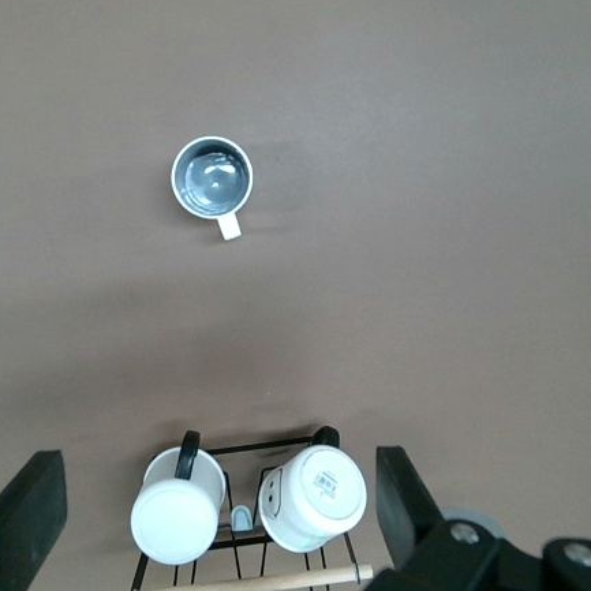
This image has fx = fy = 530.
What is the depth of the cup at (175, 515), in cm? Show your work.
Physical size ≈ 11.6 cm
Edge pixels: (160, 561), (199, 450)
Size in the image = √((199 - 160)² + (561 - 450)²) = 118 px
Distance = focal length × physical size / size in the image = 530 × 11.6 / 118 = 52.1 cm
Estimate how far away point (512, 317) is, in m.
0.654
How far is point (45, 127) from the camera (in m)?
0.614
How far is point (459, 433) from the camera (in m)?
0.672
